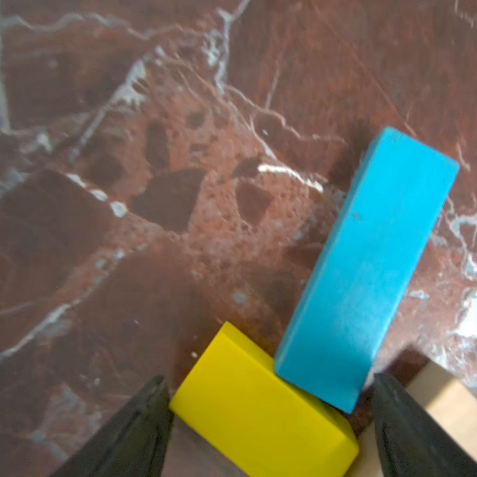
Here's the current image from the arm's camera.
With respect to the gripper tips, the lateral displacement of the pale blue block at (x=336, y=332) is 2.3 cm right.
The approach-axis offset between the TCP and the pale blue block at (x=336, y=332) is 0.6 cm.
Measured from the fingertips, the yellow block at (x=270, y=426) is 1.1 cm away.
